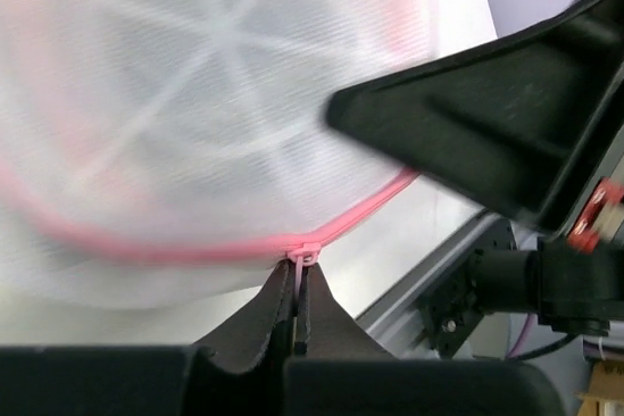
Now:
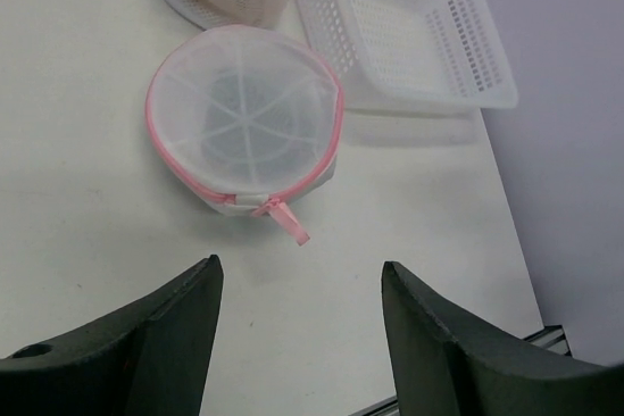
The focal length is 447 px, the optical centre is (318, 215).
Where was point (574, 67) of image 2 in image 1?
out of view
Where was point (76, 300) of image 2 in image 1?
out of view
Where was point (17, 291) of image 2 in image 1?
out of view
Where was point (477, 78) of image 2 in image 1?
out of view
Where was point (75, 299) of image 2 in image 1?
out of view
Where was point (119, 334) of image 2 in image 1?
on the gripper
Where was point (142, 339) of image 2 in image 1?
on the gripper
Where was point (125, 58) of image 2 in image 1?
out of view
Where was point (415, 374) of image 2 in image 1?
on the gripper
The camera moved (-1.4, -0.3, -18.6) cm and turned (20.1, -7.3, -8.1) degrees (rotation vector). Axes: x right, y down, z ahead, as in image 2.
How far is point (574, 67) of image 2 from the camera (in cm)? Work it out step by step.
In image 1: out of view, so can't triangulate
Depth ≈ 72.2 cm
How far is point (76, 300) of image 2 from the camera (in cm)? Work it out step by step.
In image 1: out of view, so can't triangulate
Depth ≈ 32.7 cm
